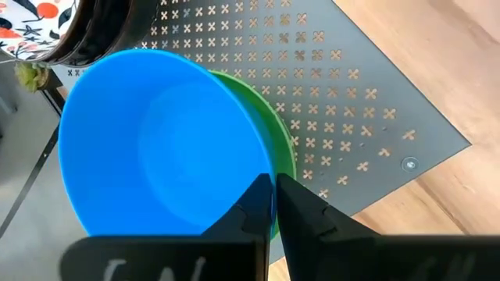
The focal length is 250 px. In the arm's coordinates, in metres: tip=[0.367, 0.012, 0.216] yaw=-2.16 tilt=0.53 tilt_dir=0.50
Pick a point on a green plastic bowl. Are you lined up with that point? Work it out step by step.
Green plastic bowl: at (283, 152)
Going straight down, the gripper lands at: (315, 160)
Gap right in the image: about -0.008 m
Gap up in the image: about 0.010 m
Image right, in the arm's axes = (cos(yaw), sin(yaw)) = (cos(-2.16), sin(-2.16)) = (-0.556, -0.831)
Image up, in the arm's axes = (-sin(yaw), cos(yaw)) = (0.831, -0.556)
Move = gap right * image right + gap up * image up = -0.008 * (-0.556, -0.831) + 0.010 * (0.831, -0.556) = (0.013, 0.001) m
Goal = tip + move = (0.367, 0.012) + (0.013, 0.001) = (0.380, 0.013) m
Distance to move = sqrt(0.013^2 + 0.001^2) = 0.013 m
Lined up (within 0.02 m)? 0.013 < 0.02, so yes
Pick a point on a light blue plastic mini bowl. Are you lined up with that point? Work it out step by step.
Light blue plastic mini bowl: at (160, 144)
Going straight down, the gripper lands at: (315, 160)
Gap right in the image: about -0.088 m
Gap up in the image: about 0.011 m
Image right, in the arm's axes = (cos(yaw), sin(yaw)) = (cos(-2.16), sin(-2.16)) = (-0.556, -0.831)
Image up, in the arm's axes = (-sin(yaw), cos(yaw)) = (0.831, -0.556)
Move = gap right * image right + gap up * image up = -0.088 * (-0.556, -0.831) + 0.011 * (0.831, -0.556) = (0.058, 0.067) m
Goal = tip + move = (0.367, 0.012) + (0.058, 0.067) = (0.425, 0.079) m
Distance to move = sqrt(0.058^2 + 0.067^2) = 0.089 m
Lined up (within 0.02 m)? 0.089 >= 0.02, so no
